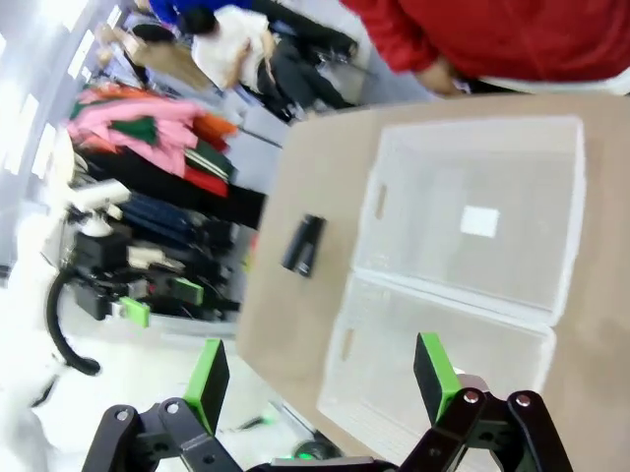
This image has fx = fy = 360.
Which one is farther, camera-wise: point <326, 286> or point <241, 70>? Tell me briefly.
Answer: Farther: point <241, 70>
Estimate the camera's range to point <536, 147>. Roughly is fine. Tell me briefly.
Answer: Looks like 37 cm.
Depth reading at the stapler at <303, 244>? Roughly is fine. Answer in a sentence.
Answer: Its depth is about 67 cm.
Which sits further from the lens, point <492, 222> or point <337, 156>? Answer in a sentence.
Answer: The farther one is point <337, 156>.
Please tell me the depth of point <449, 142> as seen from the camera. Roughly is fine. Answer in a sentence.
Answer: It's about 45 cm away.
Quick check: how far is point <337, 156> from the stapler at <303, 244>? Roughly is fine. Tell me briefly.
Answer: roughly 19 cm
